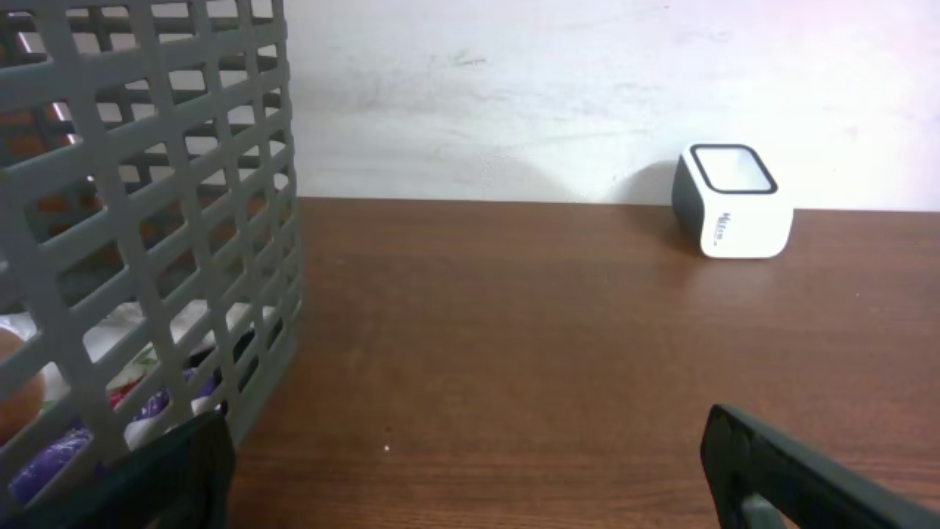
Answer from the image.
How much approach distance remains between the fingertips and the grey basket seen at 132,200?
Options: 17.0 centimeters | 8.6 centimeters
8.6 centimeters
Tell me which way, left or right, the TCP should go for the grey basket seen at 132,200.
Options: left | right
left
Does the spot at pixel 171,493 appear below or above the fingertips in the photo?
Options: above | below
below
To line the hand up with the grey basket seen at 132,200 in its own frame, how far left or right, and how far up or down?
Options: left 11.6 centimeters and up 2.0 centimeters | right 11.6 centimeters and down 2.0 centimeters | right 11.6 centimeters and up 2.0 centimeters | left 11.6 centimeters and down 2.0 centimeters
left 11.6 centimeters and up 2.0 centimeters
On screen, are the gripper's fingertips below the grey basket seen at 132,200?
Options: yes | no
yes
